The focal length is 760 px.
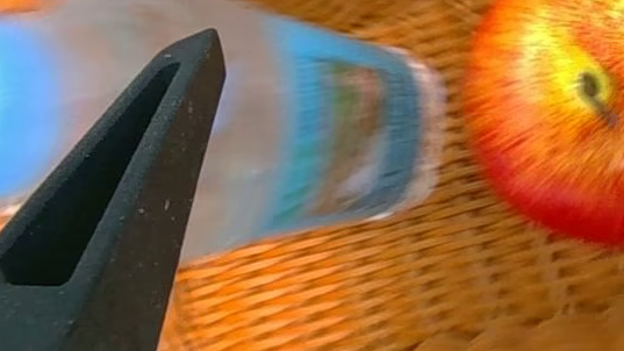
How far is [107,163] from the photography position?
104 mm

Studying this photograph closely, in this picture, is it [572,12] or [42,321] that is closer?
[42,321]

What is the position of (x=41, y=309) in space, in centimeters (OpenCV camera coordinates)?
(-2.7, 1.3, 8.3)

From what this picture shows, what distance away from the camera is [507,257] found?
26.6 centimetres

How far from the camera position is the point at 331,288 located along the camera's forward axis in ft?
0.980

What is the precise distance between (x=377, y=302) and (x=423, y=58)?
0.093m

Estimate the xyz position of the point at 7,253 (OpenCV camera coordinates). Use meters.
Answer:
(-0.033, 0.008, 0.090)

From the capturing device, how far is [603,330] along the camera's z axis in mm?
234

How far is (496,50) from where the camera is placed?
0.203 m

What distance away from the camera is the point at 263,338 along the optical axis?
31.2 cm

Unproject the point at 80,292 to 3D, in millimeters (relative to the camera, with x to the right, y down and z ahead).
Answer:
(-23, 12, 84)

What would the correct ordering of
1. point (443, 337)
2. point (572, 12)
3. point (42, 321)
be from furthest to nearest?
point (443, 337) > point (572, 12) > point (42, 321)

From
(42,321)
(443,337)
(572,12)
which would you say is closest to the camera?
(42,321)

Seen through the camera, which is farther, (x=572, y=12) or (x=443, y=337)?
(x=443, y=337)

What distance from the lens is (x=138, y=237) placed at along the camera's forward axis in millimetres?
98

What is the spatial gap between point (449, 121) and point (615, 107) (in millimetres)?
95

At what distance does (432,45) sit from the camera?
28.2 centimetres

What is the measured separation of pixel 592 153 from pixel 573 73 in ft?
0.070

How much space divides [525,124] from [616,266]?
0.082m

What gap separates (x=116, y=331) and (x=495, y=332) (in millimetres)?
197

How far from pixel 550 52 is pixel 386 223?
114 mm

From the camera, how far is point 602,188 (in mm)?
185

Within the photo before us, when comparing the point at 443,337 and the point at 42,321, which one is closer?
the point at 42,321
